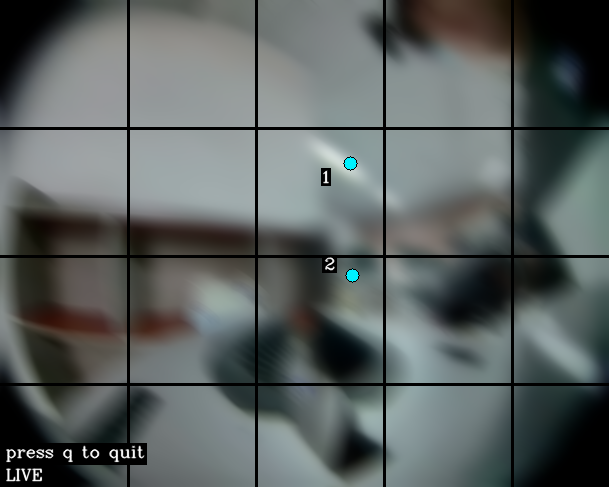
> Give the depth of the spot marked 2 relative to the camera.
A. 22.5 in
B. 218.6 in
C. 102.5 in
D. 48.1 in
C
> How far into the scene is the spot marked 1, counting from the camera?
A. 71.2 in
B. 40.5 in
A
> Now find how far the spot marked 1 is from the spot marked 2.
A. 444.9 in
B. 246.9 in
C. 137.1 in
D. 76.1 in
D
